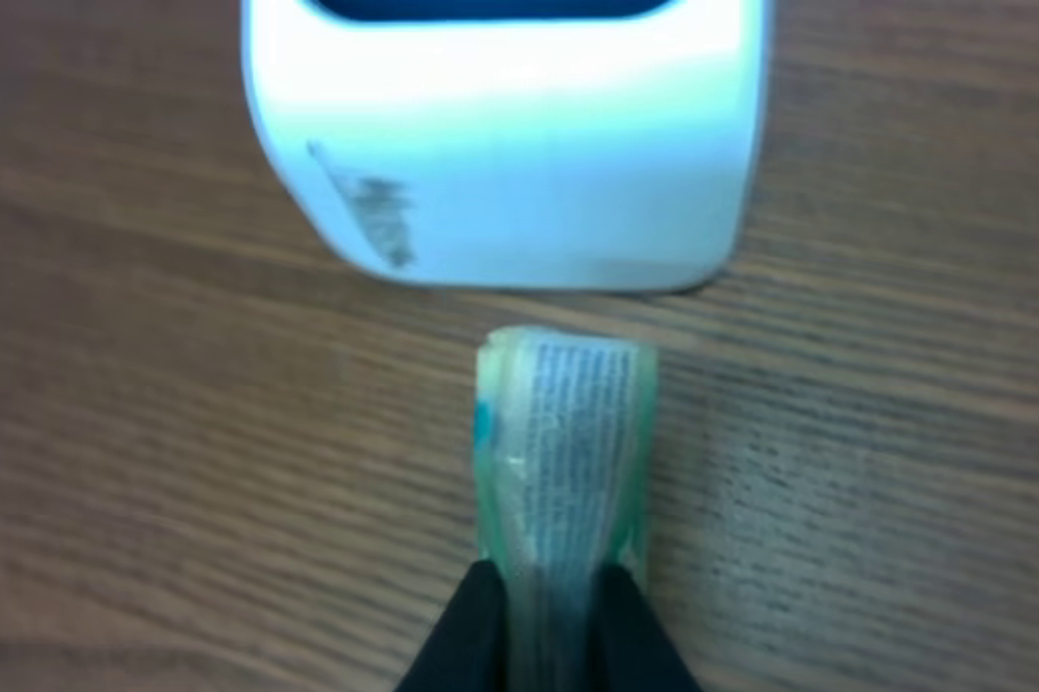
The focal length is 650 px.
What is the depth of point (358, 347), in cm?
15.9
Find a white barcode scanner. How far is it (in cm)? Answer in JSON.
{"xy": [509, 139], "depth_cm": 11.1}
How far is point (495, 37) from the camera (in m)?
0.102
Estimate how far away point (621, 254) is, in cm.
13.8
